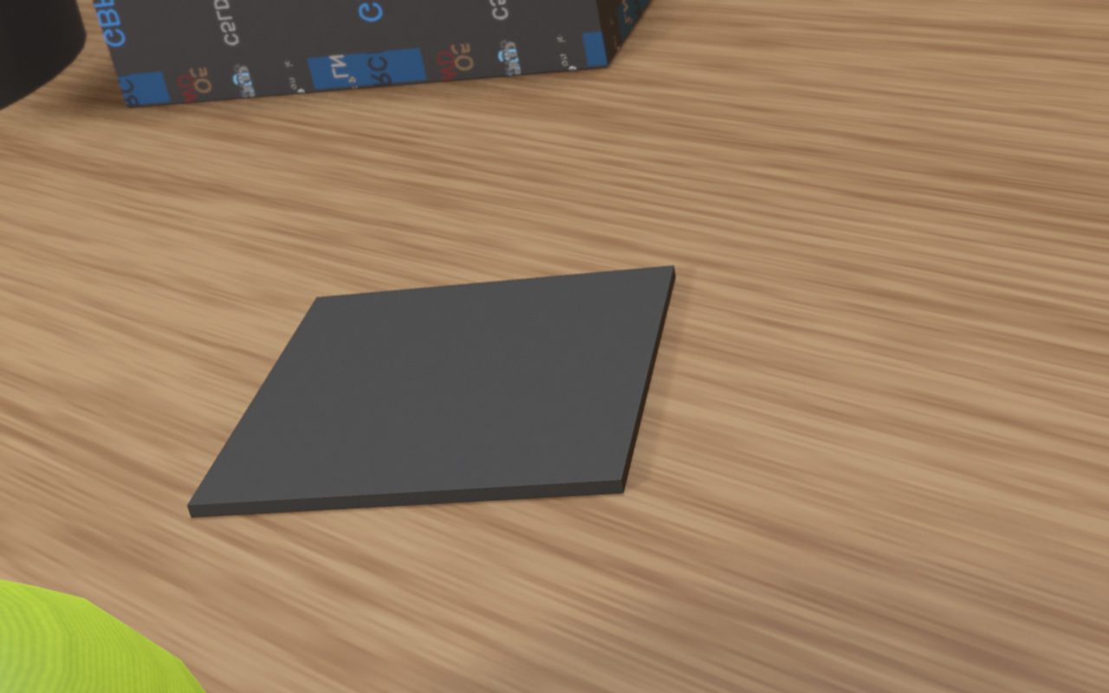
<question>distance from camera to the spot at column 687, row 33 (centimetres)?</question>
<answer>52.5</answer>
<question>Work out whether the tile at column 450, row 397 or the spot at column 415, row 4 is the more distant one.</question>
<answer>spot at column 415, row 4</answer>
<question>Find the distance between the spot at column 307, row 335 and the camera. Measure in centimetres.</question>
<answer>38.0</answer>
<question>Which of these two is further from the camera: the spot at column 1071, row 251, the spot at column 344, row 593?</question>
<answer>spot at column 1071, row 251</answer>
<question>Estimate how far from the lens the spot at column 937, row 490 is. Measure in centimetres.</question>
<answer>28.8</answer>
